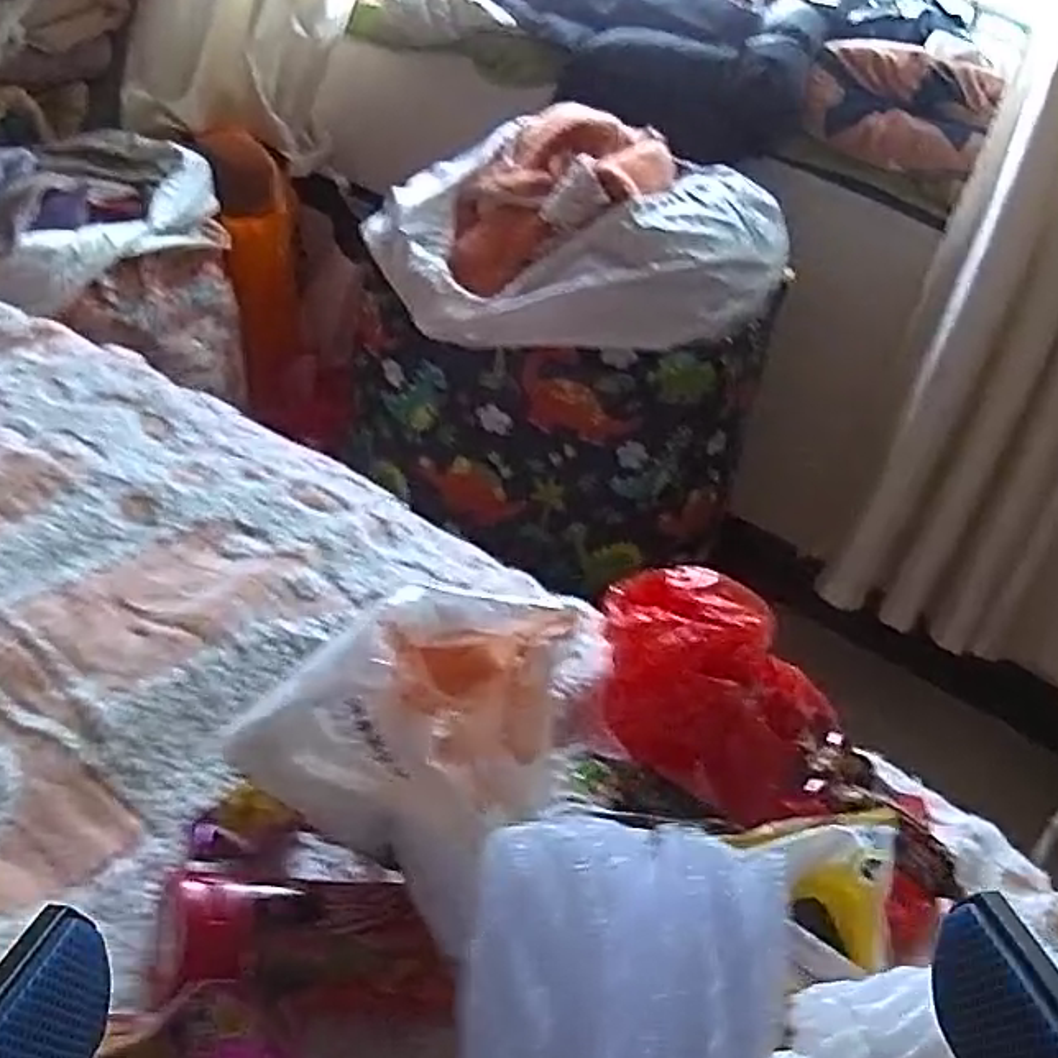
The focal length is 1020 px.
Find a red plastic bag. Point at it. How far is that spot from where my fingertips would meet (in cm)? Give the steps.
Where the fingertips would meet: at (504, 909), depth ≈ 13.1 cm
Red plastic bag: at (703, 707), depth ≈ 32.5 cm
Ahead = object depth − fingertip depth = 32.5 − 13.1 = 19.4 cm
Right of the fingertips ≈ 6.5 cm
Down from the fingertips ≈ -1.5 cm
Straight-line distance = √(ahead² + right² + down²) = √(19.4² + 6.5² + (-1.5)²) = 20.5 cm
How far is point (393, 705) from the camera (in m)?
0.21
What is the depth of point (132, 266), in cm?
117.1
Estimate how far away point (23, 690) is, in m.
0.27
